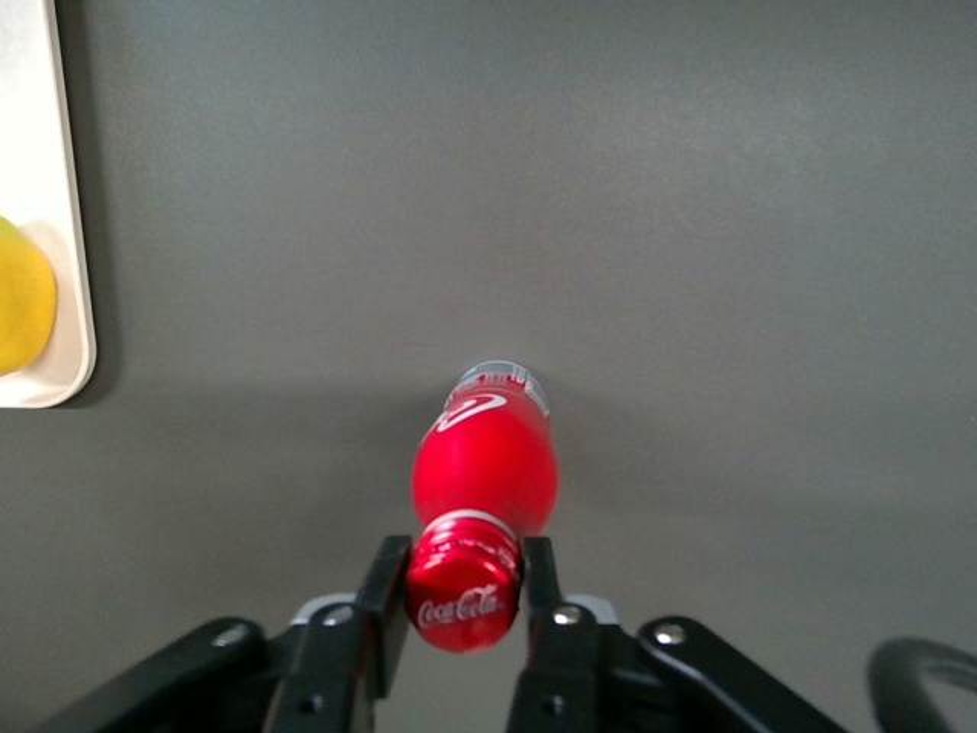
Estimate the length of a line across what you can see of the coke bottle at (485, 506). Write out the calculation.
Real size: about 4.3 cm
Edges: (414, 502), (549, 510)
Apparent size = sqrt((549 - 414)^2 + (510 - 502)^2) = 135 px
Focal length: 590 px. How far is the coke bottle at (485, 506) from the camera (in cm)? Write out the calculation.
Depth = focal length * real size / apparent size = 590 * 4.3 / 135 = 18.8 cm
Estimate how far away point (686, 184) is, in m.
0.287
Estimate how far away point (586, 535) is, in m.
0.318
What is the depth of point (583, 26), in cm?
27.7
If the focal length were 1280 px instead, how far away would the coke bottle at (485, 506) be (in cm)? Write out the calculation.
Depth = focal length * real size / apparent size = 1280 * 4.3 / 135 = 40.8 cm
